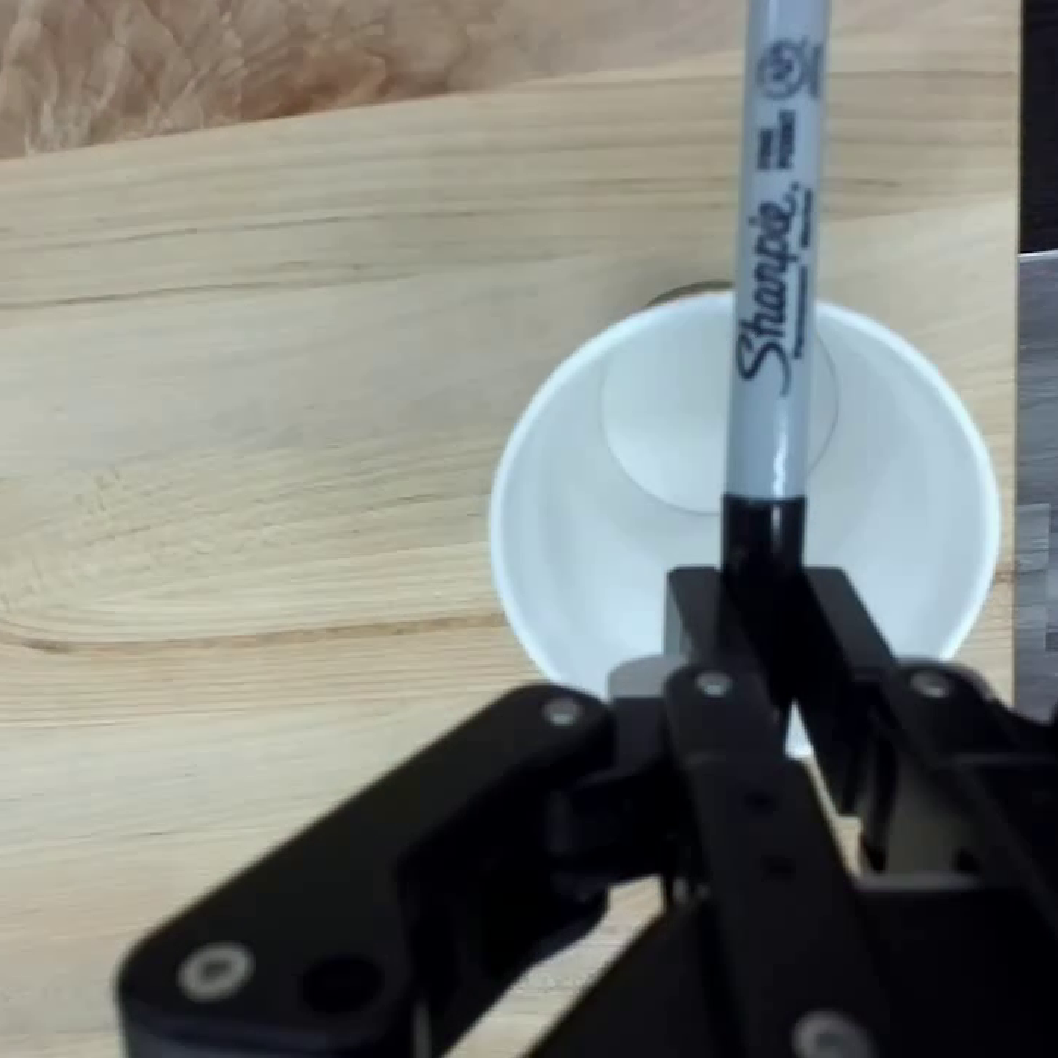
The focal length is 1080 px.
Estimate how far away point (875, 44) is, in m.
0.26
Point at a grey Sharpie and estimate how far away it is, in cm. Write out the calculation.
Pixel: (775, 265)
Edges: (735, 284), (816, 288)
Size in the image = √((816 - 735)² + (288 - 284)²) = 81 px
Actual size ≈ 1.2 cm
Distance from the camera = focal length · actual size / size in the image = 1080 · 1.2 / 81 = 16.0 cm
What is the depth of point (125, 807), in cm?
35.7
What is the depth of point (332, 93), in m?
0.27
